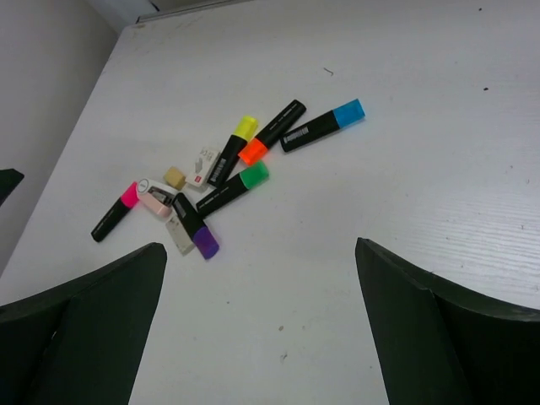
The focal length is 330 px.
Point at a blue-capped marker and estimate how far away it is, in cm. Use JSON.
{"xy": [348, 114], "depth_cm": 38.5}
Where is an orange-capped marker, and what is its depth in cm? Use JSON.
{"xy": [256, 149], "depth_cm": 42.2}
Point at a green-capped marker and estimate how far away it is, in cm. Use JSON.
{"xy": [250, 177], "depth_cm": 40.9}
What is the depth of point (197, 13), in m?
0.623
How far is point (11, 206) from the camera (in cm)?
62.6
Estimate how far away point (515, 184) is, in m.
0.302
